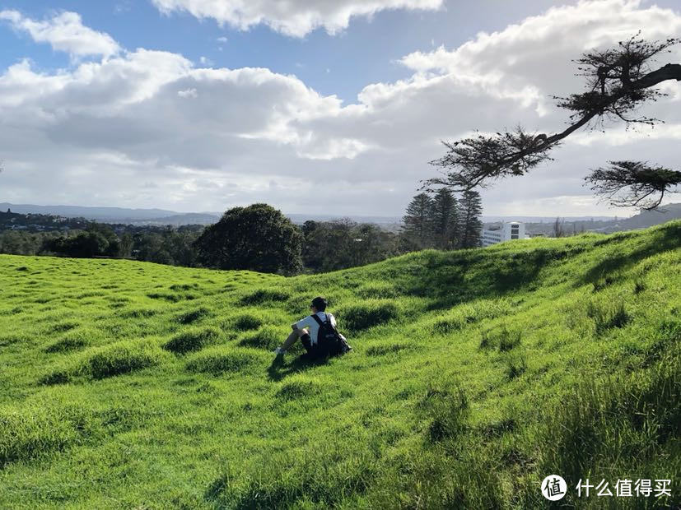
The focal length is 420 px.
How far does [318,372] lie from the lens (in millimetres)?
8038

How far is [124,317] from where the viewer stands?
1356 centimetres

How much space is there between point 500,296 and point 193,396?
8.35m

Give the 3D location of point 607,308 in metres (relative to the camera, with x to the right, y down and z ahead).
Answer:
(3.95, 0.79, 6.21)

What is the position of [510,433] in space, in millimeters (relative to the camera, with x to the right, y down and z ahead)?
(1553, 1640, 3839)

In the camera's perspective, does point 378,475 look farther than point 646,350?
No

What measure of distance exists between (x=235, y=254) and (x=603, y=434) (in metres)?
46.2

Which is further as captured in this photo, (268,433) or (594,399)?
(268,433)

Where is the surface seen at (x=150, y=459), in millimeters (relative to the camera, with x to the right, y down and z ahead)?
(-2352, 2531, 5181)

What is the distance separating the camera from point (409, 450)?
13.6 feet

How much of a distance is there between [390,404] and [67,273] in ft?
88.3

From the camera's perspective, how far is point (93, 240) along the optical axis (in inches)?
1974

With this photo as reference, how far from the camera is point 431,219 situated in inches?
2700

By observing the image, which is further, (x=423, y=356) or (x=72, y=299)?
(x=72, y=299)

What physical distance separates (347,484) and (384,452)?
0.64 m

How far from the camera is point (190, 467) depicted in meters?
4.91

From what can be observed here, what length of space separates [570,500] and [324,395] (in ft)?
14.9

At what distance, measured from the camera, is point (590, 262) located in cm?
1215

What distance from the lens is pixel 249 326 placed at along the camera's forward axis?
11435mm

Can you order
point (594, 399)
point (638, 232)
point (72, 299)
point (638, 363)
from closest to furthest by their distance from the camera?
point (594, 399)
point (638, 363)
point (638, 232)
point (72, 299)

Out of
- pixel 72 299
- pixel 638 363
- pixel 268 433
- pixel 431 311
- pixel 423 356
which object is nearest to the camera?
pixel 638 363

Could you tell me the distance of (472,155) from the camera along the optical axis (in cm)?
1635

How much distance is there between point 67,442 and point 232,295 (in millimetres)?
9440
